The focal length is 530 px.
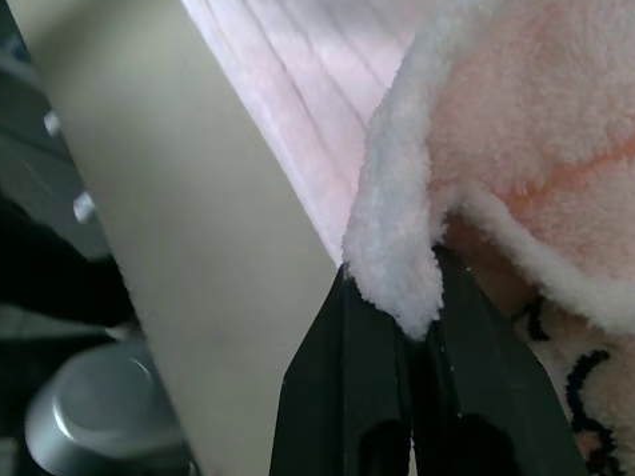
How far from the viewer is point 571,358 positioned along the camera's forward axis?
0.280 feet

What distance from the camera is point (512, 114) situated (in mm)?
87

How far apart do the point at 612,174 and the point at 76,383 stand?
1.224 feet

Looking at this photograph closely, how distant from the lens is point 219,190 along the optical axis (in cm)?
19.7

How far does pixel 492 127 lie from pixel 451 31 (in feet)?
0.060

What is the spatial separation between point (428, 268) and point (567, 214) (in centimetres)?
3.7

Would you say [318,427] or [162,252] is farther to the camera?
[162,252]

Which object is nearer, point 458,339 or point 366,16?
point 458,339

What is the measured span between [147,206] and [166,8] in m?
0.105

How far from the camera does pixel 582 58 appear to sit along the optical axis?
86 mm

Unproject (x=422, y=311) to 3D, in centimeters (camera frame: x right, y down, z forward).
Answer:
(1.3, 0.9, 6.6)

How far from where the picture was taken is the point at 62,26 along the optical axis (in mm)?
300

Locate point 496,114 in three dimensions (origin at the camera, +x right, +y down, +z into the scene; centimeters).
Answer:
(3.0, -2.1, 8.5)

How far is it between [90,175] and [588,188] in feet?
0.704

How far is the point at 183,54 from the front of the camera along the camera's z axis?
0.768ft

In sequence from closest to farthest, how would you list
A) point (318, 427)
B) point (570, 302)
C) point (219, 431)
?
point (318, 427), point (570, 302), point (219, 431)

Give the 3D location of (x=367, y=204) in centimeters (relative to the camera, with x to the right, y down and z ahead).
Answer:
(0.7, -0.5, 7.1)

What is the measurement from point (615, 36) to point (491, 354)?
0.061 m

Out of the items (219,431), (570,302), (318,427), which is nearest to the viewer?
(318,427)

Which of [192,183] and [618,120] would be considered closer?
[618,120]

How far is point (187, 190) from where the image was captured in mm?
206

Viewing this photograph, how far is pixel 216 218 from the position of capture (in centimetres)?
19.3

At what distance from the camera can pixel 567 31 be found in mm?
84
